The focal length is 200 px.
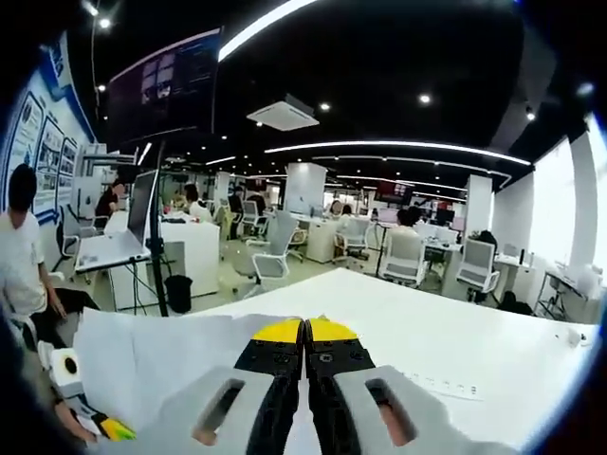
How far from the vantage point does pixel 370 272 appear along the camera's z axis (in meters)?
3.37

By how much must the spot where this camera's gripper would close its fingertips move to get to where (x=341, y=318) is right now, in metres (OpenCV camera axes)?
(0.104, 0.215, 0.429)

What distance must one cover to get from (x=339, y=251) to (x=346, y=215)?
71.5 cm

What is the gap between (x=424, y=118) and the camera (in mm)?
2511

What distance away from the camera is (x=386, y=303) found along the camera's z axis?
26.32 inches

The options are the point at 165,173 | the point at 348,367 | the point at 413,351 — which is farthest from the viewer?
the point at 165,173

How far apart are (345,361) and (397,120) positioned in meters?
3.81

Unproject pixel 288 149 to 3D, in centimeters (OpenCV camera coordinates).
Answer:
(-36.4, -193.9, 452.3)

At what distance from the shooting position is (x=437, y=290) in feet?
8.52

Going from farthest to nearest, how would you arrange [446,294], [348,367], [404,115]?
[404,115]
[446,294]
[348,367]

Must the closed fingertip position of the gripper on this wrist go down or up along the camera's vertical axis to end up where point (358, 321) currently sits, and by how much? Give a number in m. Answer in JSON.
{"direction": "down", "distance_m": 0.223}

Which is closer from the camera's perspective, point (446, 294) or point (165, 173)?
point (446, 294)

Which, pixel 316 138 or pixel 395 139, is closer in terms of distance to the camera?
pixel 395 139

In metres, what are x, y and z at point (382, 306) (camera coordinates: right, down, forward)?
(0.286, 0.279, 0.649)

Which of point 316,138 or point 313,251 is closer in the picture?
point 313,251

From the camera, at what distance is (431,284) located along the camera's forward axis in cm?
281.4

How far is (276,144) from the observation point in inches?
180.81

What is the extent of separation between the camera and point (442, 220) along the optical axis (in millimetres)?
4446

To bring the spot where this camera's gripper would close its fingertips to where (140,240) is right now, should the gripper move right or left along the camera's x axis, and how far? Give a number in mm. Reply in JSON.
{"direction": "left", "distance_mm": 506}

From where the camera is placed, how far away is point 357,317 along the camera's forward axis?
57.4 centimetres

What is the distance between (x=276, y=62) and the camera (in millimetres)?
1872

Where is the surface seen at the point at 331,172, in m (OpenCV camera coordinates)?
(0.737, -1.554, 5.173)

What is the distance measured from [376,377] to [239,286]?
7.974ft

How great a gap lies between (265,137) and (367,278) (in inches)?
178.73

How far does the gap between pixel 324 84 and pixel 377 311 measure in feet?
9.62

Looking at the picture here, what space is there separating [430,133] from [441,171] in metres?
2.19

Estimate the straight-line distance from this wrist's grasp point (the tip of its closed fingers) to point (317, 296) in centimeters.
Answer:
60.4
